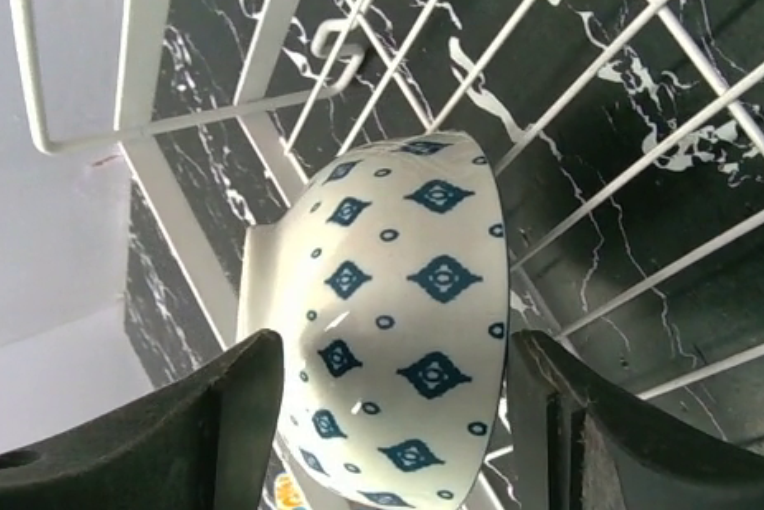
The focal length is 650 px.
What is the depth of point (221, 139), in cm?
45.9
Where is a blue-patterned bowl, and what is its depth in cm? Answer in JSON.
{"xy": [380, 279], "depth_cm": 14.2}
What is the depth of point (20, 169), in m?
0.60
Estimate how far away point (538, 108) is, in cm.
23.4
